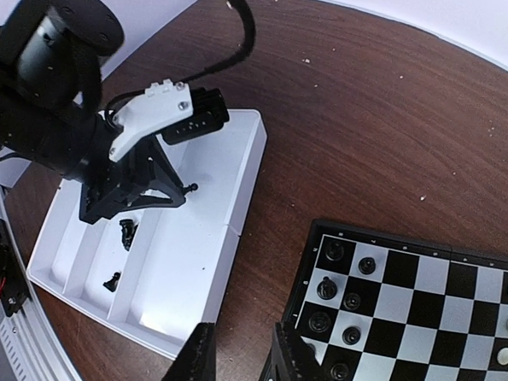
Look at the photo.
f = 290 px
Where's the small square black-and-grey checkered chessboard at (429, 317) relative to you, gripper frame, all three ways?

6.4 inches to the right / 4.0 inches down / 2.7 inches forward.

Are the gripper fingertips closer than 9 inches to the black pawn at (326, 290)?

Yes.

the white tray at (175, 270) less than 6.2 inches from the end effector fingertips

No.

